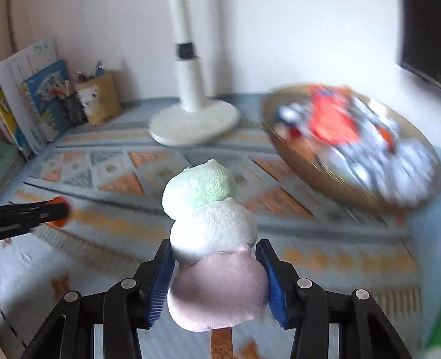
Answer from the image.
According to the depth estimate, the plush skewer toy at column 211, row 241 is 10.3 centimeters from the camera.
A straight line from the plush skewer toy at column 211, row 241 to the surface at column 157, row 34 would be 43.9 centimeters long.
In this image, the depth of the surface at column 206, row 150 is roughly 29.2 centimeters.
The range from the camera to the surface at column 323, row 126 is 19.2 centimeters.
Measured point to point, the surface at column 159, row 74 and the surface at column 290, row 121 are 33.5 centimeters apart.
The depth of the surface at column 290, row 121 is 23.1 centimeters.
